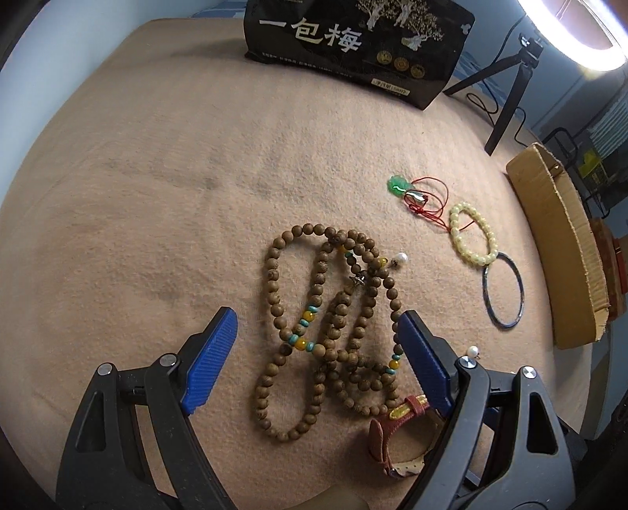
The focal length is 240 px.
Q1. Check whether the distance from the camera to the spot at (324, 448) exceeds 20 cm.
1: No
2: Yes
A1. 1

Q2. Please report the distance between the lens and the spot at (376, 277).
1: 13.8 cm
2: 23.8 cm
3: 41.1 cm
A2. 1

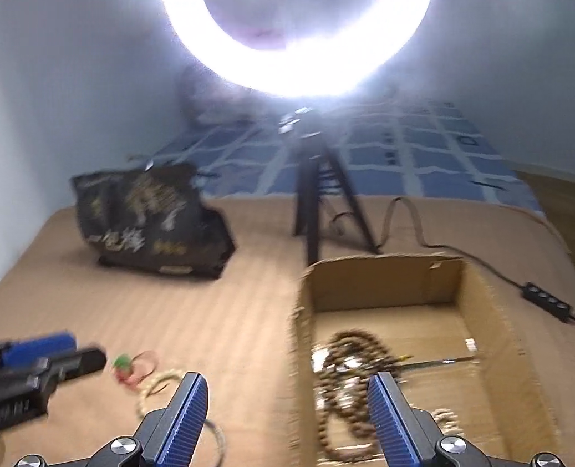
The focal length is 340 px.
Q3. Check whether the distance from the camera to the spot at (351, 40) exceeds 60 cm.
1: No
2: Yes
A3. 1

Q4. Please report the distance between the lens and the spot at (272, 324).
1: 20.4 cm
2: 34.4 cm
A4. 2

